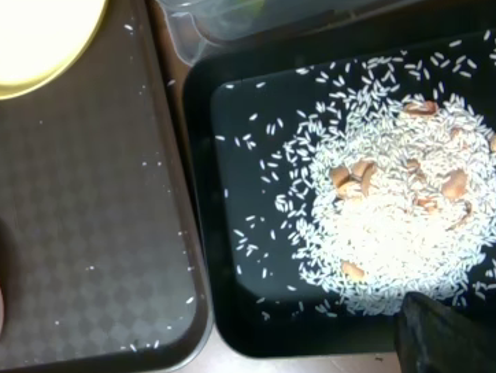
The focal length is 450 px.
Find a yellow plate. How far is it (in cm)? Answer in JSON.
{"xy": [7, 4], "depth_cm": 35.7}
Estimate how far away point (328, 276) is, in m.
0.29
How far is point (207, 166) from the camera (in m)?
0.31
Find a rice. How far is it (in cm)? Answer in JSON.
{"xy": [367, 237], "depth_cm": 28.3}
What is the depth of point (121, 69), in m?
0.33
